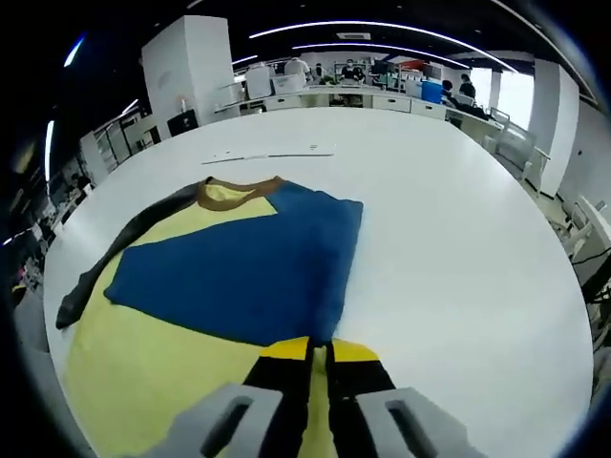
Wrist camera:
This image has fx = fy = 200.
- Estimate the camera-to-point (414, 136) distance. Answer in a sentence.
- Point (414, 136) is at a depth of 41.7 cm.
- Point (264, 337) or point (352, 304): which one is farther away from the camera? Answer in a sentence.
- Between point (264, 337) and point (352, 304), the one lying at greater depth is point (352, 304).
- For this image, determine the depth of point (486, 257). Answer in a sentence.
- The depth of point (486, 257) is 15.5 cm.
